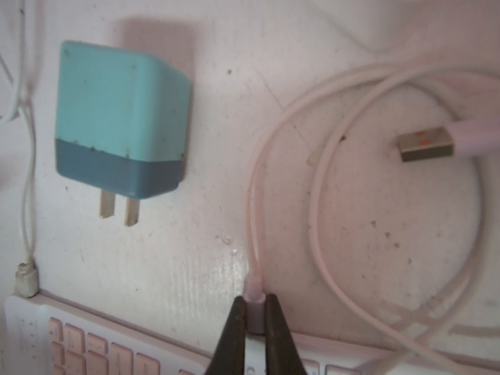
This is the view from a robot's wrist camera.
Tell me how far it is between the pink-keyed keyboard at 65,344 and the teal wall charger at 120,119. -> About 146 mm
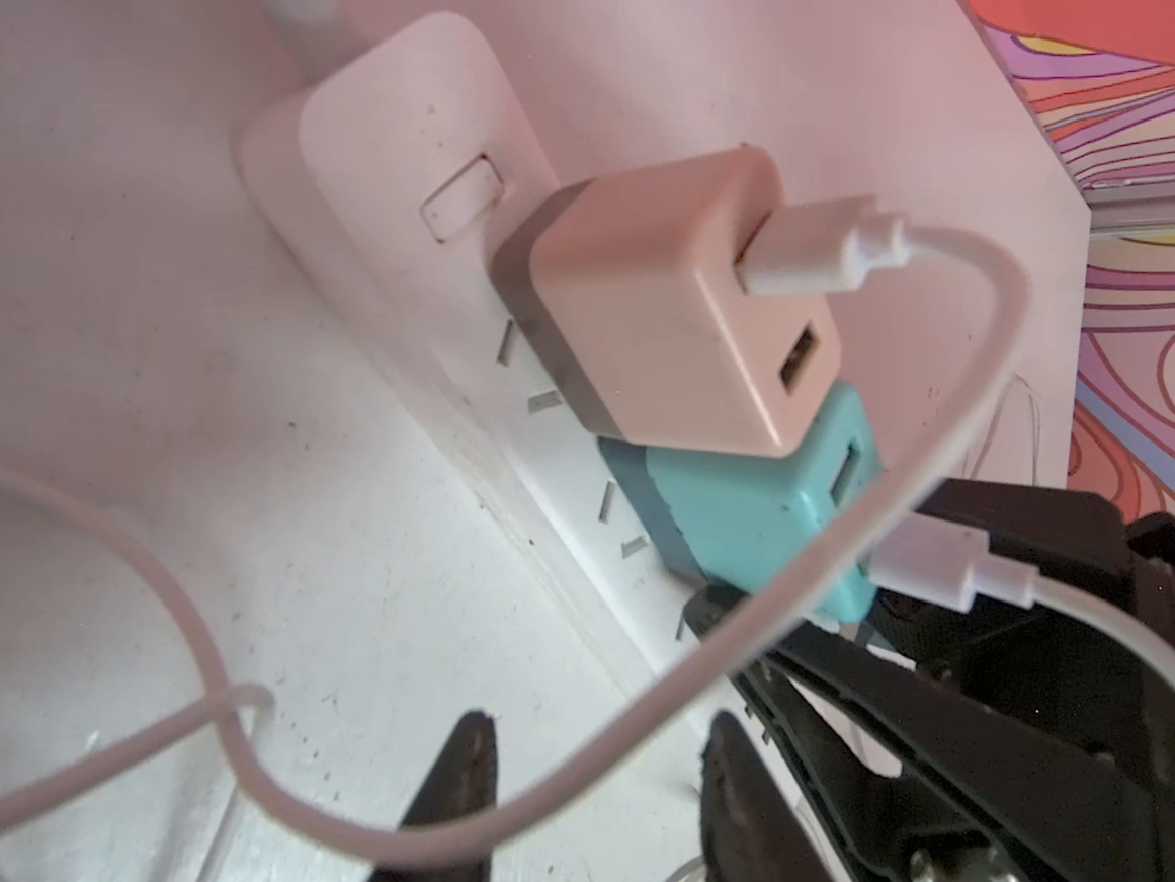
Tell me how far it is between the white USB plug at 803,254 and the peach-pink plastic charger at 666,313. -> About 20 mm
